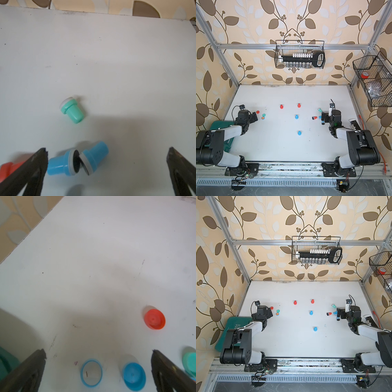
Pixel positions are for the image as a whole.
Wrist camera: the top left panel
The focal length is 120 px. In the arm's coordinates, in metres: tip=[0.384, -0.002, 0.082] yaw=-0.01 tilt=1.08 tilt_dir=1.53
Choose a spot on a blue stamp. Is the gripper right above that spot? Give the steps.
Blue stamp: at (60, 165)
Going straight down, the gripper lands at: (104, 164)
Offset right in the image ≈ -0.050 m
Offset up in the image ≈ -0.003 m
Image right, in the arm's axes = (cos(yaw), sin(yaw)) = (cos(-0.01), sin(-0.01)) = (1.000, -0.010)
Image up, in the arm's axes = (-sin(yaw), cos(yaw)) = (0.010, 1.000)
Move = offset right × image right + offset up × image up = -0.050 × (1.000, -0.010) + (-0.003) × (0.010, 1.000) = (-0.050, -0.003) m
New position = tip + move = (0.384, -0.002) + (-0.050, -0.003) = (0.334, -0.005) m
Distance to move = √((-0.050)² + (-0.003)²) = 0.050 m
Lined up (within 0.02 m)? 0.050 ≥ 0.02, so no
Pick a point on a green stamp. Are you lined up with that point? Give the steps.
Green stamp: at (72, 110)
Going straight down, the gripper lands at: (104, 164)
Offset right in the image ≈ -0.049 m
Offset up in the image ≈ 0.059 m
Image right, in the arm's axes = (cos(yaw), sin(yaw)) = (cos(-0.01), sin(-0.01)) = (1.000, -0.010)
Image up, in the arm's axes = (-sin(yaw), cos(yaw)) = (0.010, 1.000)
Move = offset right × image right + offset up × image up = -0.049 × (1.000, -0.010) + 0.059 × (0.010, 1.000) = (-0.048, 0.059) m
New position = tip + move = (0.384, -0.002) + (-0.048, 0.059) = (0.336, 0.057) m
Distance to move = √((-0.048)² + 0.059²) = 0.076 m
Lined up (within 0.02 m)? 0.076 ≥ 0.02, so no
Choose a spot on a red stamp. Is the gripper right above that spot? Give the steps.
Red stamp: at (3, 172)
Going straight down, the gripper lands at: (104, 164)
Offset right in the image ≈ -0.108 m
Offset up in the image ≈ -0.010 m
Image right, in the arm's axes = (cos(yaw), sin(yaw)) = (cos(-0.01), sin(-0.01)) = (1.000, -0.010)
Image up, in the arm's axes = (-sin(yaw), cos(yaw)) = (0.010, 1.000)
Move = offset right × image right + offset up × image up = -0.108 × (1.000, -0.010) + (-0.010) × (0.010, 1.000) = (-0.108, -0.009) m
New position = tip + move = (0.384, -0.002) + (-0.108, -0.009) = (0.276, -0.011) m
Distance to move = √((-0.108)² + (-0.009)²) = 0.108 m
Lined up (within 0.02 m)? 0.108 ≥ 0.02, so no
